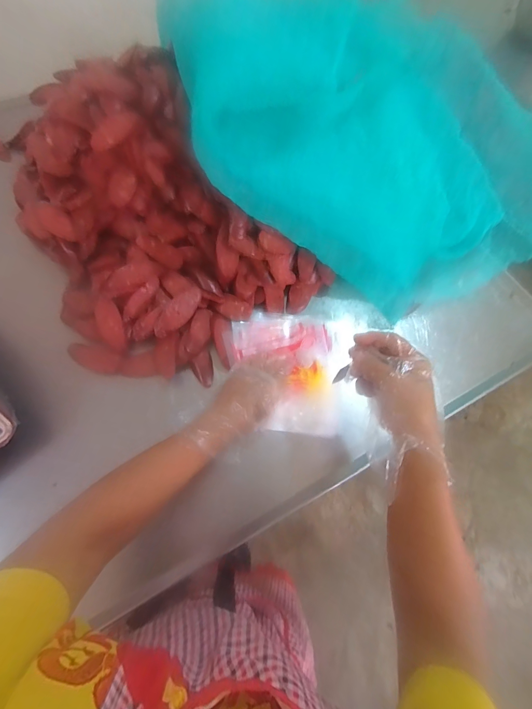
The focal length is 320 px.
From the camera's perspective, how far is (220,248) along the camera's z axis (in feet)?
1.736

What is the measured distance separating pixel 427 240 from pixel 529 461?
4.627 ft

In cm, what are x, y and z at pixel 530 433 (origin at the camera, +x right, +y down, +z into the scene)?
(116.7, 34.6, 142.3)

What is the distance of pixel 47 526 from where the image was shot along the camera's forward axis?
28.7 centimetres

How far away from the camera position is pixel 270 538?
3.830 feet

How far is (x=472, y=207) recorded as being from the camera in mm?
581

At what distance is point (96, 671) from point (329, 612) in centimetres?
121.2

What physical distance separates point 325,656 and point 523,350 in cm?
116.9

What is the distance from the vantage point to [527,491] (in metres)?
1.382

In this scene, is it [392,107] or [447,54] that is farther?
[447,54]

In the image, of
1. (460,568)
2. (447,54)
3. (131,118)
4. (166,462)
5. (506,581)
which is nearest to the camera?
(460,568)

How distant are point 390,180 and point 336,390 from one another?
329mm

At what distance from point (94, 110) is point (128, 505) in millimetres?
554

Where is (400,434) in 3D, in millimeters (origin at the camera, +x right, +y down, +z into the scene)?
(129, 77, 310)

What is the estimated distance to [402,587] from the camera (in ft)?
1.062

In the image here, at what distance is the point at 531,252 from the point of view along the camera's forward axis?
2.063ft

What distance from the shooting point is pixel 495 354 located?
554 millimetres

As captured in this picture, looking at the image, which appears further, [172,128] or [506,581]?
[506,581]

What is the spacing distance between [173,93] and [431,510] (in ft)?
2.098

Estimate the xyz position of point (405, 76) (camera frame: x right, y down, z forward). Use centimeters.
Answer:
(22.3, -44.4, 51.7)

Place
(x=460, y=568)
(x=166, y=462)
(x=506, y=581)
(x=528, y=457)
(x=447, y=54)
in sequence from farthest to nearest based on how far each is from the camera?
(x=528, y=457) > (x=506, y=581) > (x=447, y=54) > (x=166, y=462) > (x=460, y=568)

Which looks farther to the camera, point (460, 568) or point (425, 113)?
point (425, 113)

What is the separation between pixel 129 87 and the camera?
488mm
